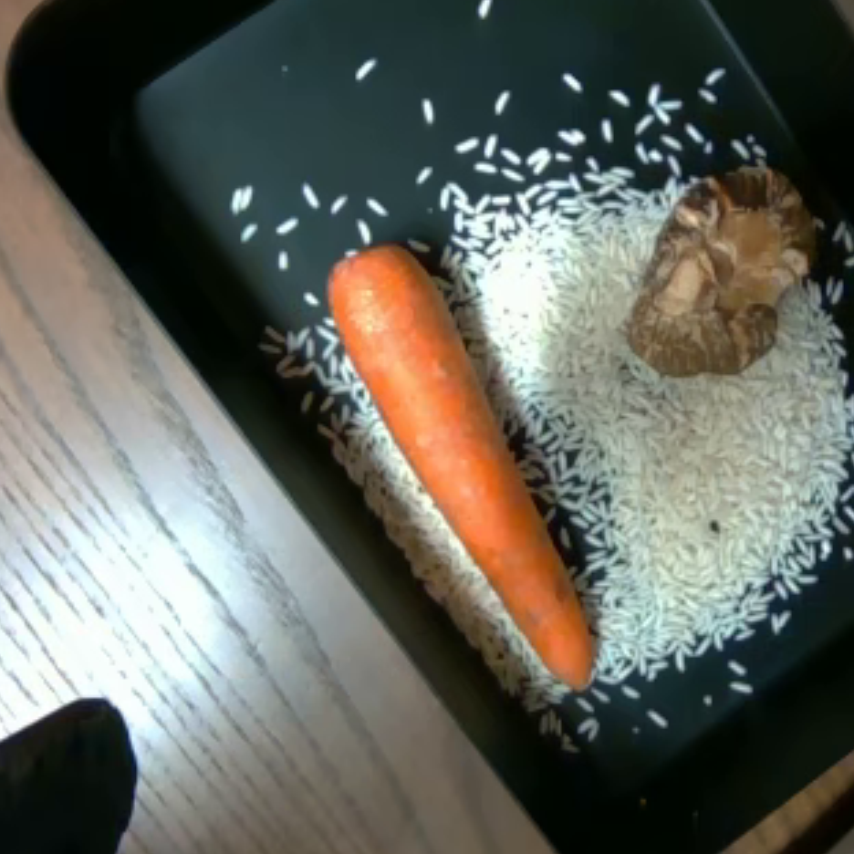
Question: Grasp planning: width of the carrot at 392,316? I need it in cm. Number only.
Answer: 2

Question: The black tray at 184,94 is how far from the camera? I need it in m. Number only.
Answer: 0.24

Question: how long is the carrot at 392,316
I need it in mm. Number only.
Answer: 125

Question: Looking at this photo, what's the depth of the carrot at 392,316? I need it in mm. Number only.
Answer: 225

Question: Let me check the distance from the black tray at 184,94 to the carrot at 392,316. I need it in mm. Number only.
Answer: 91

